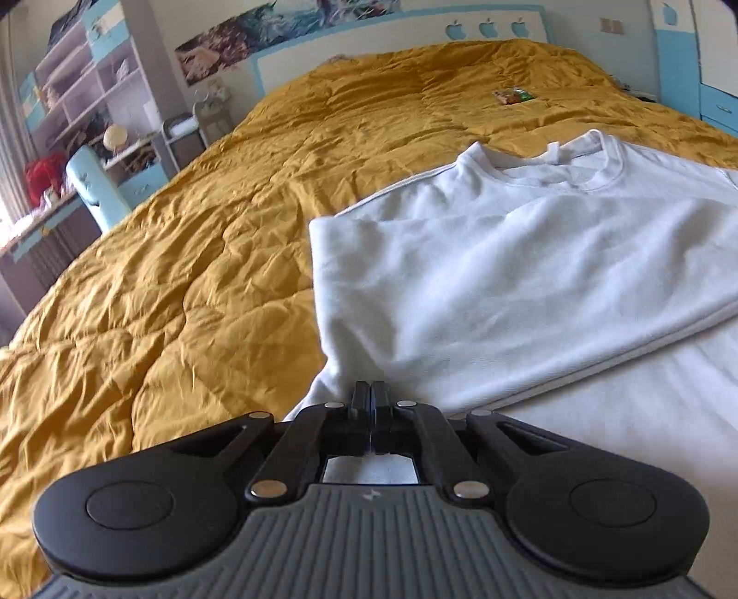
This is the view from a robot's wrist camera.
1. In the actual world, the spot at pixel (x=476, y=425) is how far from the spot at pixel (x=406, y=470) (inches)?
1.7 in
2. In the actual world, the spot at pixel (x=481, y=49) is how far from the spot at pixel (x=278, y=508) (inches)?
63.3 in
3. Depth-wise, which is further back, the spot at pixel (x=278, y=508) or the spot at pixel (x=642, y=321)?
The spot at pixel (x=642, y=321)
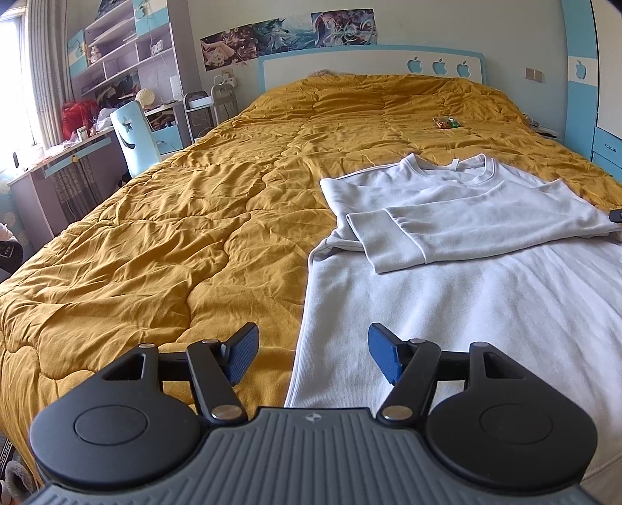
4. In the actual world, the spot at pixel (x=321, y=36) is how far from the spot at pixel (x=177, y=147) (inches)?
47.7 in
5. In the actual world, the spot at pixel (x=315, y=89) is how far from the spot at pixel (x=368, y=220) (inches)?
54.2 in
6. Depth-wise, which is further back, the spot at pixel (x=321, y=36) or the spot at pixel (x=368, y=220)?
The spot at pixel (x=321, y=36)
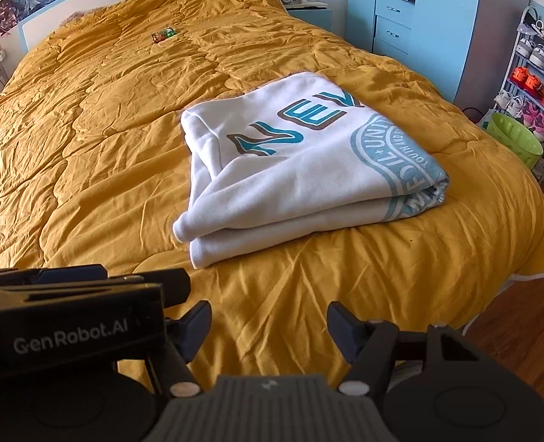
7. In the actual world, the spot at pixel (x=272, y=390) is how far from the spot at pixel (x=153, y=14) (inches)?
67.0 in
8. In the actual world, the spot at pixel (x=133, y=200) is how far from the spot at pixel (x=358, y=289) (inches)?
10.1 in
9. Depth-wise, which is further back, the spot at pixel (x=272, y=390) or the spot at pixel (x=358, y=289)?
The spot at pixel (x=358, y=289)
